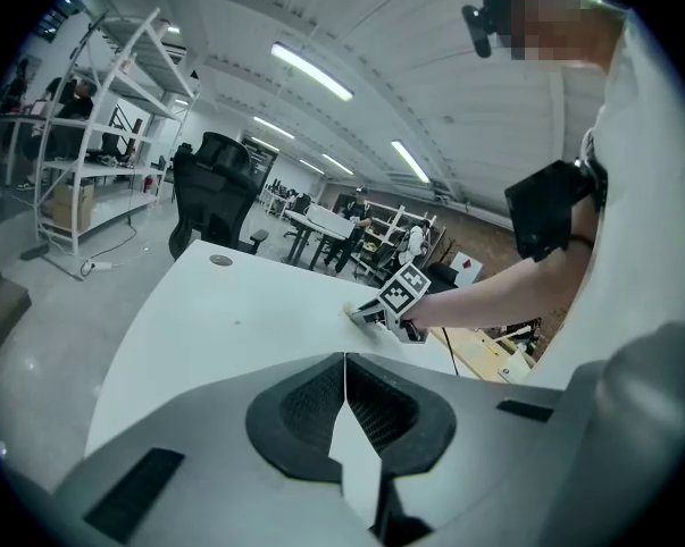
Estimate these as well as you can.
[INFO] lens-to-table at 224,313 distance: 0.252 metres
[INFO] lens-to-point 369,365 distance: 0.090 metres
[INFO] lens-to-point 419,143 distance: 2.279 metres
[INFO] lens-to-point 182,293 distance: 0.229 metres
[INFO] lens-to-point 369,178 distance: 5.065 metres
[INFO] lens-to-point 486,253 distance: 2.908 metres
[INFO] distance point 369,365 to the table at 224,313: 0.268 metres
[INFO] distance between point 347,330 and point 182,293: 0.340 metres
